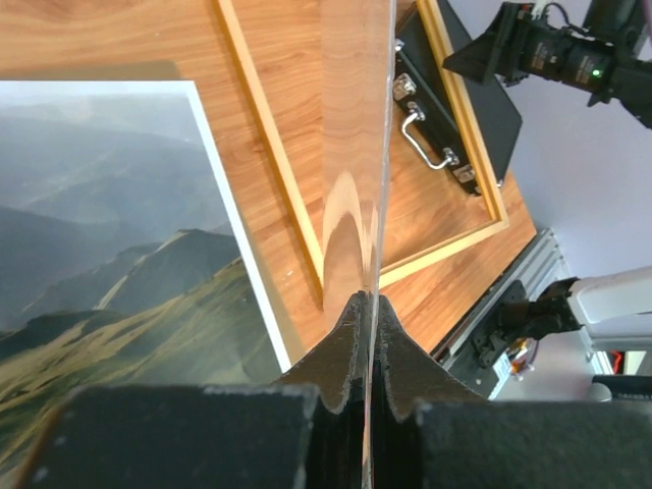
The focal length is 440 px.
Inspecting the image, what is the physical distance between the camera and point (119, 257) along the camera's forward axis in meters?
0.413

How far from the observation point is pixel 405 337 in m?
0.099

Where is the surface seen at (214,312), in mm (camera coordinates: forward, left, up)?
(455, 111, -68)

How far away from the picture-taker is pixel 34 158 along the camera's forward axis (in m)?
0.390

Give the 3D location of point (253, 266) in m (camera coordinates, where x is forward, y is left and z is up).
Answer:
(0.490, 0.078, -0.024)

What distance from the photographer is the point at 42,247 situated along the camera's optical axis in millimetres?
381

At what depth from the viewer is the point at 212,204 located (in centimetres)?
47.5

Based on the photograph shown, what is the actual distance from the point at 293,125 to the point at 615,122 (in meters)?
0.615

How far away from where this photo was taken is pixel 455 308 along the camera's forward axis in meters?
0.689

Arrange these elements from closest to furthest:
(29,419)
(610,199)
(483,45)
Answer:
(29,419) → (483,45) → (610,199)

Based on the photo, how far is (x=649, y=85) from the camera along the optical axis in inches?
17.77

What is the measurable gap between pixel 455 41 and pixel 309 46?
0.891 ft

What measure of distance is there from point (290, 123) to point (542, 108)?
22.26 inches

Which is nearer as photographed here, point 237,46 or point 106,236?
point 106,236

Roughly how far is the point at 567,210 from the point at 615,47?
0.493 metres

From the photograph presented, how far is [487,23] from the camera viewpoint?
844 mm

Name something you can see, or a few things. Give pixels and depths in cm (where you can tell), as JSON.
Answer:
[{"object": "small green light", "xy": [594, 72], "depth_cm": 48.6}, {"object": "clear pane", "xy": [356, 122]}]
